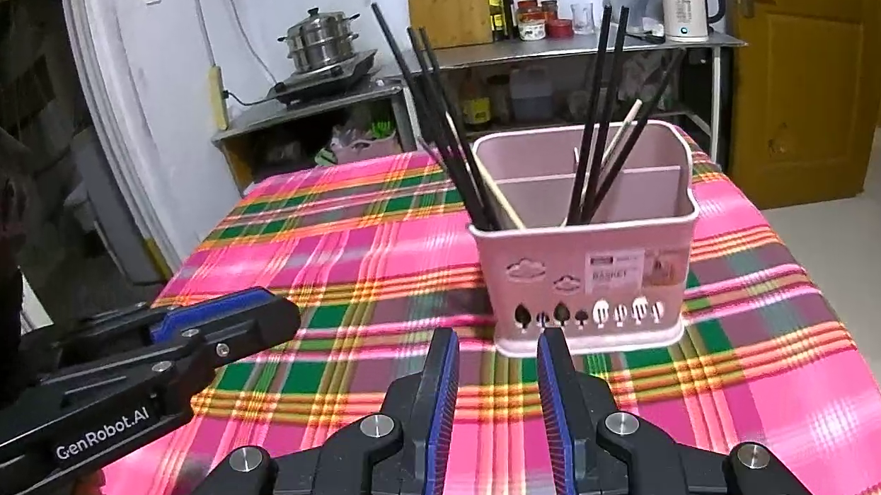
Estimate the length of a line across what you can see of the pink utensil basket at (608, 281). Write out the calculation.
Real size ≈ 13.7 cm
Edge pixels: (477, 246), (693, 231)
Apparent size = √((693 − 477)² + (246 − 231)²) = 217 px
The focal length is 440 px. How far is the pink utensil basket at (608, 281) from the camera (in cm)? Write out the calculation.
Depth = focal length × real size / apparent size = 440 × 13.7 / 217 = 27.8 cm
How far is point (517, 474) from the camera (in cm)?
23.9
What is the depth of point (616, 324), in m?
0.303
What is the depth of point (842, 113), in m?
1.336
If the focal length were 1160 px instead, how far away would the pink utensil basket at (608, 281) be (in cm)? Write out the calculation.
Depth = focal length × real size / apparent size = 1160 × 13.7 / 217 = 73.2 cm
